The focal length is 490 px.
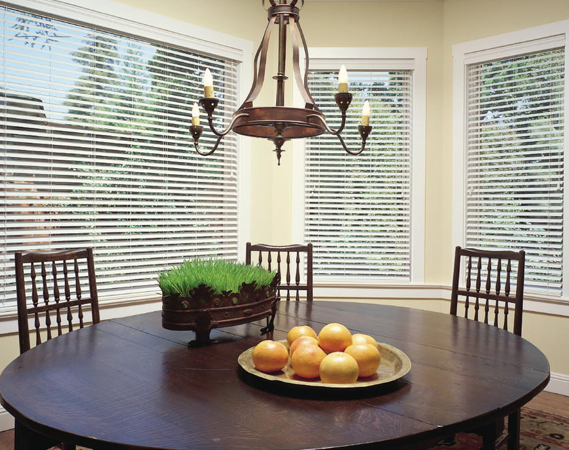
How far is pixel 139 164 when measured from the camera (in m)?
3.38

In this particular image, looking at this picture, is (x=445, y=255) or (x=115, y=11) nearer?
(x=115, y=11)

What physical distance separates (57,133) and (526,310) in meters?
3.39

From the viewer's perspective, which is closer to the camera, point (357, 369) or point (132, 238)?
point (357, 369)

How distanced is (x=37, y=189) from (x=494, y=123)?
3.28 metres

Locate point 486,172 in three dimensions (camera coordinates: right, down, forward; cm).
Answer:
(158, -41, 389)

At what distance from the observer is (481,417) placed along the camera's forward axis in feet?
3.74

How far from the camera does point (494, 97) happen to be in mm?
3851

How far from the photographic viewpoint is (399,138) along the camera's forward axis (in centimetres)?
413

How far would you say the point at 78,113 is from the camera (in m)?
3.09

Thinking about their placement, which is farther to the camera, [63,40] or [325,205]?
[325,205]

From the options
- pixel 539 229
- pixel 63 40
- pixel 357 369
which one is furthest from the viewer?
pixel 539 229

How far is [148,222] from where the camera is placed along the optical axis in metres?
3.43

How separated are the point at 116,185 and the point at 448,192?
257cm

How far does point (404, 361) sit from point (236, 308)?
0.59 m

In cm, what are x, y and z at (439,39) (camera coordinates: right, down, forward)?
(127, -152, 408)

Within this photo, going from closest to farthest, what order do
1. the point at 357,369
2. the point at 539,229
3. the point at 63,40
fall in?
the point at 357,369 → the point at 63,40 → the point at 539,229

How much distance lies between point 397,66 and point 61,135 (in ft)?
8.64

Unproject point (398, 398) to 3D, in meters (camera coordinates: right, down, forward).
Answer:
(0.29, 0.44, 1.24)

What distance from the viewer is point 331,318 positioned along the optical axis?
218 cm

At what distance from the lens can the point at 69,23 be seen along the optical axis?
304cm

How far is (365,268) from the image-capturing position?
409cm

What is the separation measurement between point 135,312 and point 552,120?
10.6ft
